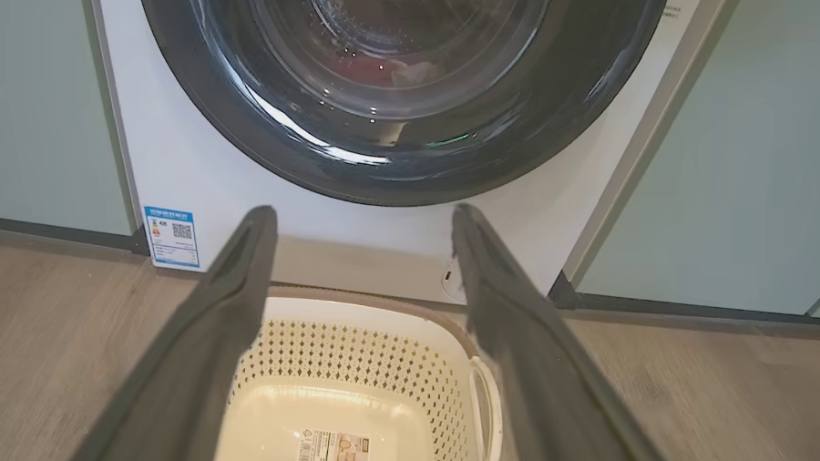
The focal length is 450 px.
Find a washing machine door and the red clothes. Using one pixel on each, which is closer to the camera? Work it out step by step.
Washing machine door: pixel (617, 33), depth ≈ 42.9 cm
Red clothes: pixel (371, 67), depth ≈ 51.5 cm
Comparison: 42.9 < 51.5
Answer: washing machine door
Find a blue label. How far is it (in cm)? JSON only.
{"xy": [171, 238], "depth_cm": 66.9}
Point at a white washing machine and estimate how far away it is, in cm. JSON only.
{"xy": [197, 159], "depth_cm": 58.3}
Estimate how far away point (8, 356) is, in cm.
58.8
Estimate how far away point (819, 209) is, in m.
0.593
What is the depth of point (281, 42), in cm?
50.6
